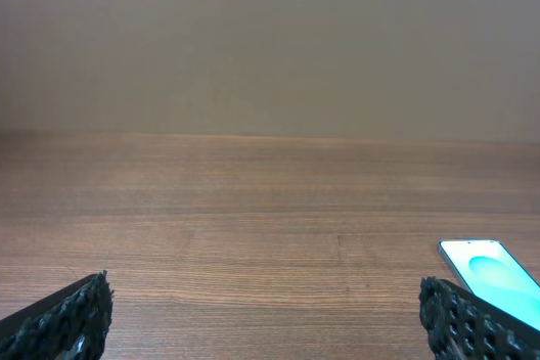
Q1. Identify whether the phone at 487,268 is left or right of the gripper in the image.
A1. right

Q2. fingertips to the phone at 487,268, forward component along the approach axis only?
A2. roughly 7.4 in

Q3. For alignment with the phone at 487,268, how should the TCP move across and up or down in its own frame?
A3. right 8.6 in / down 6.2 in

